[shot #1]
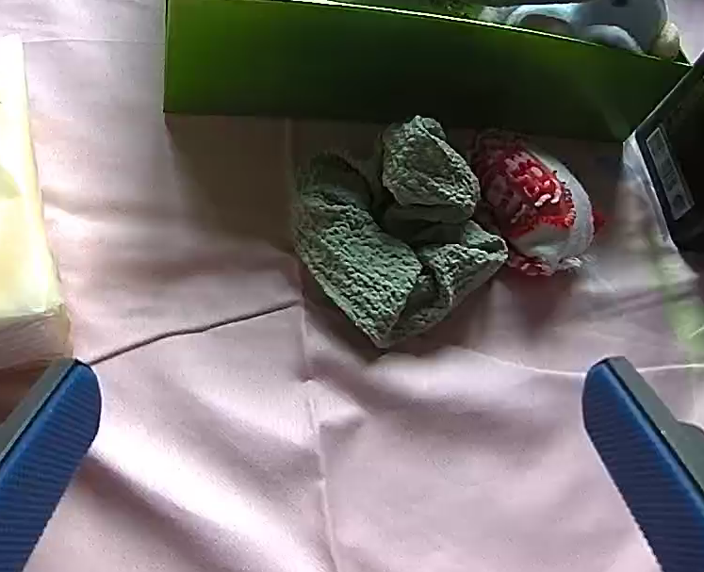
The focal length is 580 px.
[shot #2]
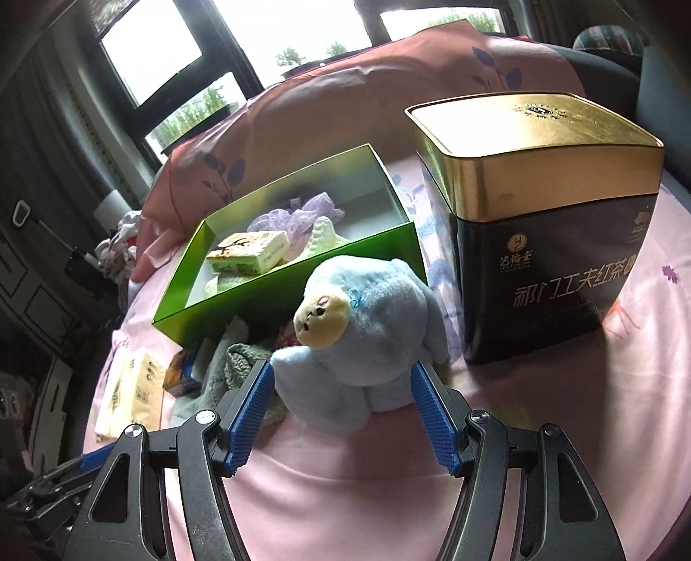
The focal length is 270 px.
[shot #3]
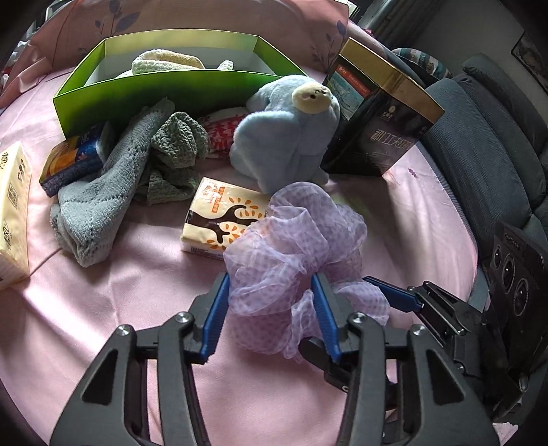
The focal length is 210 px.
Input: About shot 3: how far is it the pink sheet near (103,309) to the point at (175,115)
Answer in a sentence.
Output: The pink sheet near (103,309) and the point at (175,115) sit about 14.4 centimeters from each other.
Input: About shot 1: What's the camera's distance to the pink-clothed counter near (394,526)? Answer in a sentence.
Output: The depth of the pink-clothed counter near (394,526) is 19.3 centimeters.
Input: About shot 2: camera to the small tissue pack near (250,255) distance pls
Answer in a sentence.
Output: Relative to the camera, the small tissue pack near (250,255) sits at a depth of 22.3 centimeters.
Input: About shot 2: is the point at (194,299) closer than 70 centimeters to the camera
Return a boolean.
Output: true
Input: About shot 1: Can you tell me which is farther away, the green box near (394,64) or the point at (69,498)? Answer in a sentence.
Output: Between the green box near (394,64) and the point at (69,498), the one lying at greater depth is the green box near (394,64).
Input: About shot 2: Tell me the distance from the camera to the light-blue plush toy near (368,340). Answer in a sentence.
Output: The picture puts the light-blue plush toy near (368,340) at a depth of 11.6 centimeters.
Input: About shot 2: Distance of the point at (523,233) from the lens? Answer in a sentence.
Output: The distance between the lens and the point at (523,233) is 8.1 centimeters.
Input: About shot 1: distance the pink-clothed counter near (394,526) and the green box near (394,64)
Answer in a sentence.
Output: The pink-clothed counter near (394,526) and the green box near (394,64) are 18.6 centimeters apart.
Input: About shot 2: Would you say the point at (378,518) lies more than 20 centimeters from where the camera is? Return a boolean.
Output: false
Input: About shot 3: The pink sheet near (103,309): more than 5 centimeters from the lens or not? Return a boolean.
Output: true
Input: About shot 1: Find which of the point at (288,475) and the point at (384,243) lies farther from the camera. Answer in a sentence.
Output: Looking at the point at (288,475) and the point at (384,243), the one further back is the point at (384,243).
